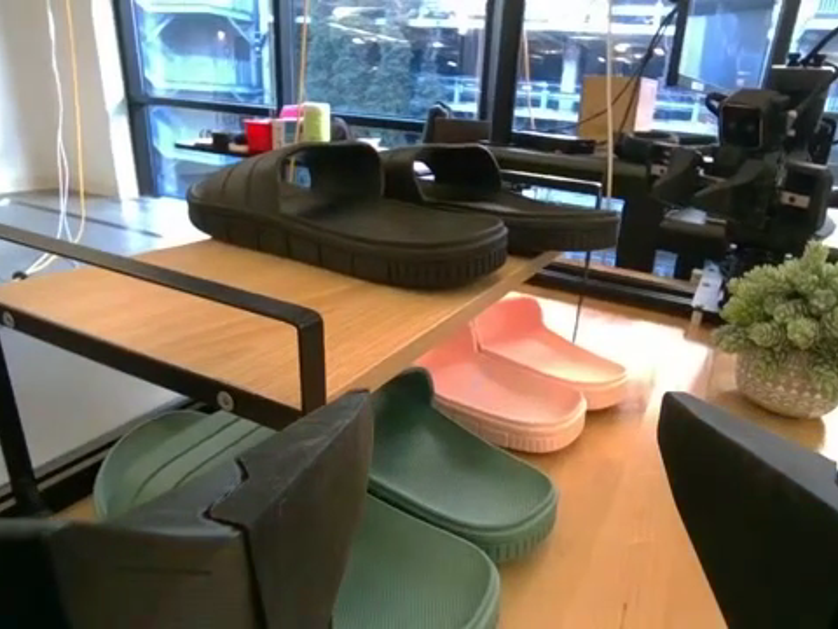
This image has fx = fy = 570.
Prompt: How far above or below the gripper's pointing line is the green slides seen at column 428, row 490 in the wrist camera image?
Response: down 16.0 cm

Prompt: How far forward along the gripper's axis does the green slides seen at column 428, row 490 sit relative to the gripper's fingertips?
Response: 19.2 cm

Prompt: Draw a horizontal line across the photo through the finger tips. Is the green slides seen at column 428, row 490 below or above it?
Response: below

